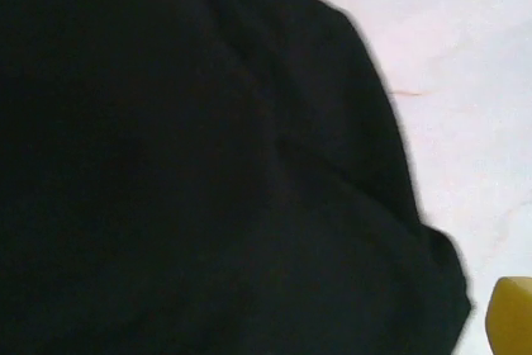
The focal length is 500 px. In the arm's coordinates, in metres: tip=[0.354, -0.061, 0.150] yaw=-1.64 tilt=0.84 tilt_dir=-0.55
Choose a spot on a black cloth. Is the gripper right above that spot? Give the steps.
Black cloth: pixel (90, 116)
Spot straight below the gripper: (106, 282)
Offset right in the image ~ -0.009 m
Offset up in the image ~ 0.064 m
Image right, in the arm's axes = (cos(yaw), sin(yaw)) = (cos(-1.64), sin(-1.64)) = (-0.069, -0.998)
Image up, in the arm's axes = (-sin(yaw), cos(yaw)) = (0.998, -0.069)
Move = offset right * image right + offset up * image up = -0.009 * (-0.069, -0.998) + 0.064 * (0.998, -0.069) = (0.064, 0.005) m
Target = tip + move = (0.354, -0.061) + (0.064, 0.005) = (0.418, -0.056) m
Length of the move = sqrt(0.064**2 + 0.005**2) = 0.064 m
Lined up (within 0.02 m)? 0.064 >= 0.02, so no
